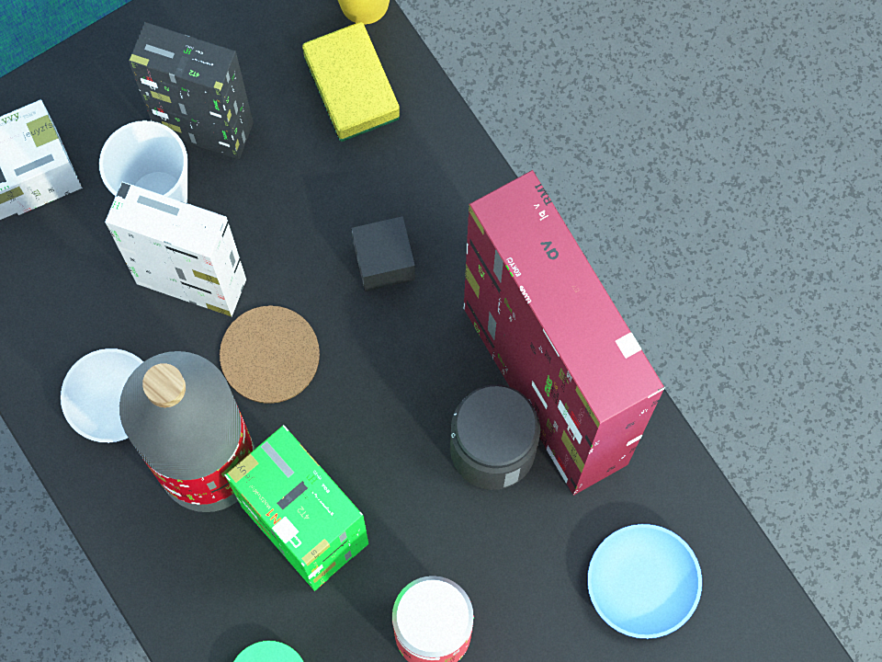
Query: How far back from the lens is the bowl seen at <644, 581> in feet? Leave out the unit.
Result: 5.9
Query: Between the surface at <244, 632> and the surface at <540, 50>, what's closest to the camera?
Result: surface at <244, 632>
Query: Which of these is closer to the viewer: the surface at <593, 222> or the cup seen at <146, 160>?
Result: cup seen at <146, 160>
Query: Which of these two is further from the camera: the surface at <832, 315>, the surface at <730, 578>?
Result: surface at <832, 315>
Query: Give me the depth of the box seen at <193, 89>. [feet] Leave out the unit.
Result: 5.8
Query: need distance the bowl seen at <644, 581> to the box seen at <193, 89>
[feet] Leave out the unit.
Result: 1.9
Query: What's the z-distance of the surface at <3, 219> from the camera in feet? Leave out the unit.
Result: 6.2
